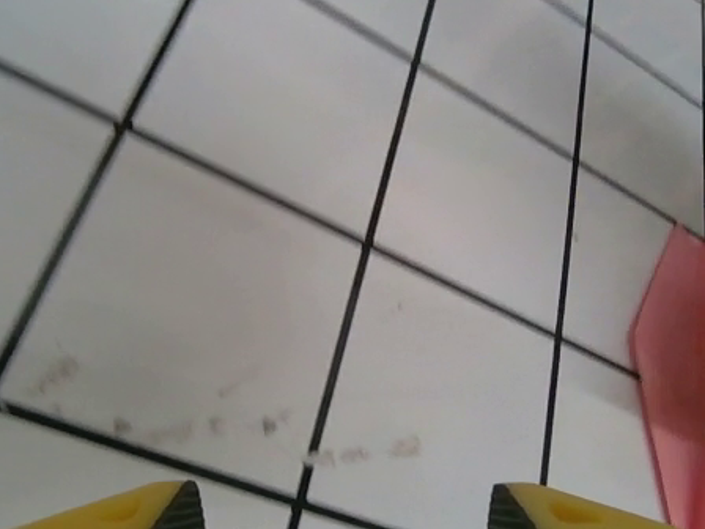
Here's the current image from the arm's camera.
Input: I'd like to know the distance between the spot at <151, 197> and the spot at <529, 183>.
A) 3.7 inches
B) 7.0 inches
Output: B
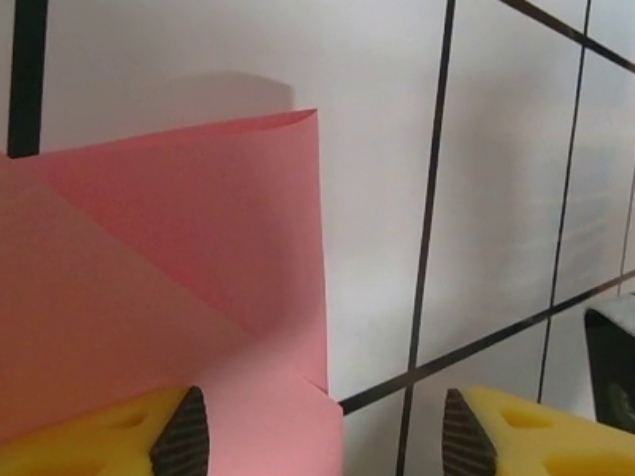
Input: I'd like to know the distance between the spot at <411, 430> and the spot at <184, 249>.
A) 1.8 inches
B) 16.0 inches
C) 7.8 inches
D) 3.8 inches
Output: D
